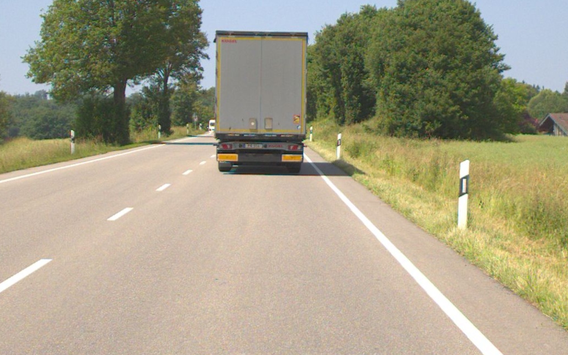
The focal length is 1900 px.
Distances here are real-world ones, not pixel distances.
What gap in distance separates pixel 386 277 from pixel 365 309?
3.26 m

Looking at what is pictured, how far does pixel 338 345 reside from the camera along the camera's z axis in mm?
12920

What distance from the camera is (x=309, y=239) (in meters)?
24.2

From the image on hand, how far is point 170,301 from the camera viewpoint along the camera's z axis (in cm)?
1593

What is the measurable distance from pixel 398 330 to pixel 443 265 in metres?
6.20

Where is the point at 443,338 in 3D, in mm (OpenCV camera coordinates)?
(1118, 1120, 13304)

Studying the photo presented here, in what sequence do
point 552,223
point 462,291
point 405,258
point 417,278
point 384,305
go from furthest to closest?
point 552,223 → point 405,258 → point 417,278 → point 462,291 → point 384,305

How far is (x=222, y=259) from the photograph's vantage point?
20.3 metres

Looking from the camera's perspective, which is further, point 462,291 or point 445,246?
point 445,246

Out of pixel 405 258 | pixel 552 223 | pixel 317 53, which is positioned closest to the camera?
pixel 405 258

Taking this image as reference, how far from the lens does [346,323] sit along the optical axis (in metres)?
14.4

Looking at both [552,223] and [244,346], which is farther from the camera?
[552,223]

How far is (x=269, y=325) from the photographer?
1405 cm

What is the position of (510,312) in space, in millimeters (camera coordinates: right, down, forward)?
(1820, 1072, 15225)

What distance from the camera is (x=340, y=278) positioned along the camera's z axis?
59.6 ft

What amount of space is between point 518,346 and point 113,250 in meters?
9.43

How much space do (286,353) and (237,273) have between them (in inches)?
250

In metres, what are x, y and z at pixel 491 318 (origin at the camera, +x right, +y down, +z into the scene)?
(1.61, 1.09, 14.71)

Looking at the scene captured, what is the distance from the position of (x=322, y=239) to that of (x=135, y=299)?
332 inches

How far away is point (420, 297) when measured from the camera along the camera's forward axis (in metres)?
16.5

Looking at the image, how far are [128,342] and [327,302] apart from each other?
3.31 metres

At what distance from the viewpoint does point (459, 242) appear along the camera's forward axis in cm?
2385

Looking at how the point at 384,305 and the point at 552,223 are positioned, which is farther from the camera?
the point at 552,223
